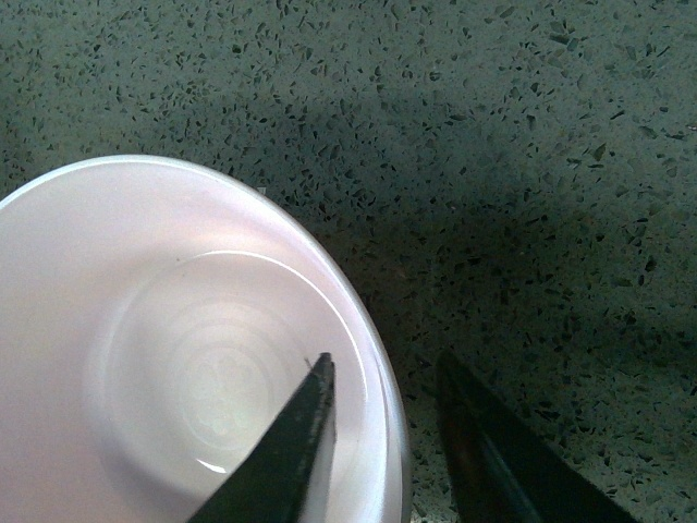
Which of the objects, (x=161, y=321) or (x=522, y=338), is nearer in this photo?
(x=522, y=338)

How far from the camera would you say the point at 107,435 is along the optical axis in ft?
0.416

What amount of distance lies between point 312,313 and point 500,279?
5.1 centimetres

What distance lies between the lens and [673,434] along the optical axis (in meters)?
0.099

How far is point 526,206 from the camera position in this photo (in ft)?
0.355

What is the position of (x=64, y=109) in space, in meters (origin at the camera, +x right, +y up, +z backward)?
(-0.097, 0.054, -0.147)

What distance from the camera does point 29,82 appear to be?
0.499 ft

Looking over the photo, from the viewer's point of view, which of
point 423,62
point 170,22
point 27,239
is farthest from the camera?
point 170,22

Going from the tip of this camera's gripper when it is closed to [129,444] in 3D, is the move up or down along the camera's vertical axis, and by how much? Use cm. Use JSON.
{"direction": "down", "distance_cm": 3.0}

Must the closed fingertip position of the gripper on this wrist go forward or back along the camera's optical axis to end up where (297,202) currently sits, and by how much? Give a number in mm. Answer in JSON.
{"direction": "forward", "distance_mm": 22}

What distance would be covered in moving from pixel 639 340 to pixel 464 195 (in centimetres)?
5.4

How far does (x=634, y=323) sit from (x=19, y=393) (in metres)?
0.154

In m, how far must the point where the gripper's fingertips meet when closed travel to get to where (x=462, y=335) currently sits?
0.024

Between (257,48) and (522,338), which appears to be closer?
(522,338)

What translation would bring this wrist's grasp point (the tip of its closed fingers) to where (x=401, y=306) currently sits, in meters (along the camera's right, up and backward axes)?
(0.006, 0.012, -0.014)

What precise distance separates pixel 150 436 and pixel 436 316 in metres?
0.090

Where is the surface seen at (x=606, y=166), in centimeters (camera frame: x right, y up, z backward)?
(6.2, 2.4, -10.3)

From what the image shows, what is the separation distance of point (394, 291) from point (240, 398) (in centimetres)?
5.4

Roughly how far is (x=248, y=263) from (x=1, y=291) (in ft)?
0.191

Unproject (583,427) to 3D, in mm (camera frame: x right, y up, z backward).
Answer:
(56, -39, -103)

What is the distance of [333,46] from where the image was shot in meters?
0.123

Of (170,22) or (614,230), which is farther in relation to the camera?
(170,22)

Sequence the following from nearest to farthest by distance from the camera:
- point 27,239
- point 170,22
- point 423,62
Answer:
point 27,239, point 423,62, point 170,22

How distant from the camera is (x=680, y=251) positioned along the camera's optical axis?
9.9cm

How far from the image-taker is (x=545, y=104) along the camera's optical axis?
0.353 feet

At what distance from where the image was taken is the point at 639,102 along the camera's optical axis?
0.335 ft

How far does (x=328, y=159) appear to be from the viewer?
12.1cm
